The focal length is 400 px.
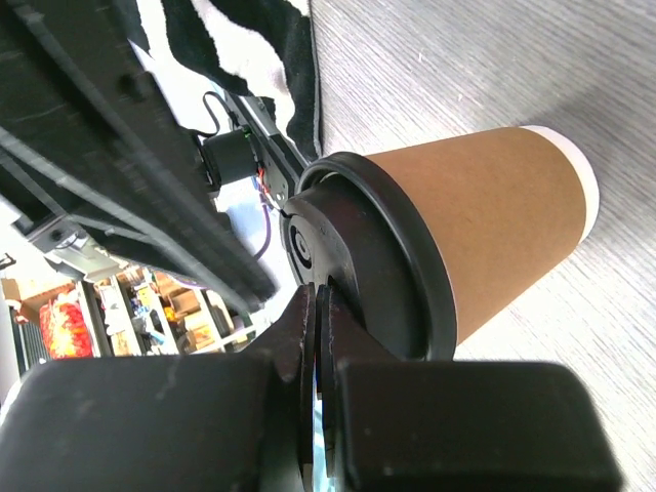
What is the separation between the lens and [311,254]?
0.15m

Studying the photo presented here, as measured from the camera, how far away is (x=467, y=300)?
0.393 feet

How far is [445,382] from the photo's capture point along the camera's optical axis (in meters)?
0.03

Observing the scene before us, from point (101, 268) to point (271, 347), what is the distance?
84.3cm

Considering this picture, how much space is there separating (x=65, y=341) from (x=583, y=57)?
4160 millimetres

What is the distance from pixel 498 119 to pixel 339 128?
16.0 centimetres

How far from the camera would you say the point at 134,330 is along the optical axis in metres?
3.52

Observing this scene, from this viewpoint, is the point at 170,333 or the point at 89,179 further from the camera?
the point at 170,333

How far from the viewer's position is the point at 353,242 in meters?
0.12

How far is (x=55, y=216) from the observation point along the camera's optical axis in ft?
0.53

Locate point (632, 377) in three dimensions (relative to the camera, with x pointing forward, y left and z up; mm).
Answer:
(175, -134, -58)

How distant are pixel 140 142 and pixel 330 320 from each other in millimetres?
82

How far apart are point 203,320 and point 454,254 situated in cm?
376.3

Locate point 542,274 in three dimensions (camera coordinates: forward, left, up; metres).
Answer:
(0.148, -0.079, -0.011)

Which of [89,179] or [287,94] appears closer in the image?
[89,179]

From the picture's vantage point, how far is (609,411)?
193 millimetres

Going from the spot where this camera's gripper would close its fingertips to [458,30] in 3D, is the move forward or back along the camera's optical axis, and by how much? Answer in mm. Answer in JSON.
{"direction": "forward", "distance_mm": 39}

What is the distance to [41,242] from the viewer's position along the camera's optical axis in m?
0.16

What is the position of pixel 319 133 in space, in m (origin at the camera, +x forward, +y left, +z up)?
(0.361, 0.009, 0.101)

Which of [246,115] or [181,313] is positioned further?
[181,313]

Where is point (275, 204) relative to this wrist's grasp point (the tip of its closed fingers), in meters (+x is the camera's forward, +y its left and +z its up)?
(0.399, 0.071, 0.074)

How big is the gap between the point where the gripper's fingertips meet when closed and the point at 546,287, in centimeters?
12.2

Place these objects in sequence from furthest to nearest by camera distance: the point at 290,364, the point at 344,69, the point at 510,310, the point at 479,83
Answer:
1. the point at 344,69
2. the point at 510,310
3. the point at 479,83
4. the point at 290,364

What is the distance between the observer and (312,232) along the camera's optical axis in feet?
0.45

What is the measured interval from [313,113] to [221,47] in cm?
8.7

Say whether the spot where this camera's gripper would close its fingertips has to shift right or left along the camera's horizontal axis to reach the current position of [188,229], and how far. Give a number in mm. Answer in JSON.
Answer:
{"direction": "left", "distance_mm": 44}

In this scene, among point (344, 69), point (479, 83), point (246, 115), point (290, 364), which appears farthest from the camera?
point (246, 115)
